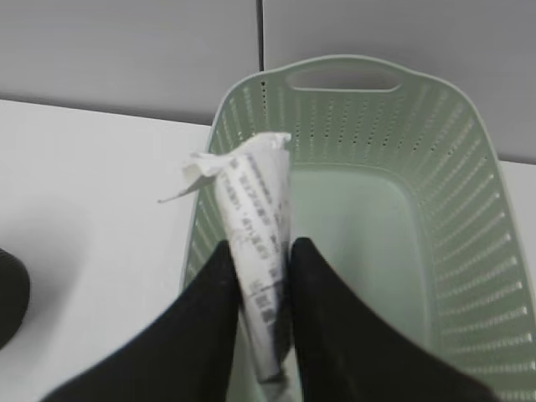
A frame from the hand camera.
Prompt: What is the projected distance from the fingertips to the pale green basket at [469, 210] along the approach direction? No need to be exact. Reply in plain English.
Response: Around 0.11 metres forward.

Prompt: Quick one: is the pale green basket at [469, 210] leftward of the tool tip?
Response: No

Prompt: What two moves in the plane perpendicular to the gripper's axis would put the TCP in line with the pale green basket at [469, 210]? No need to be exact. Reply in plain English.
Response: It's 0.12 metres right and 0.04 metres down in the gripper's frame.

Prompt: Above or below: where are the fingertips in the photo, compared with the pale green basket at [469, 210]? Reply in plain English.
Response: In the photo, the fingertips are below the pale green basket at [469, 210].

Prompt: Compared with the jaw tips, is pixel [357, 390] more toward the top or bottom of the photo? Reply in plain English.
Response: Pixel [357, 390] is closer to the bottom edge than the jaw tips.

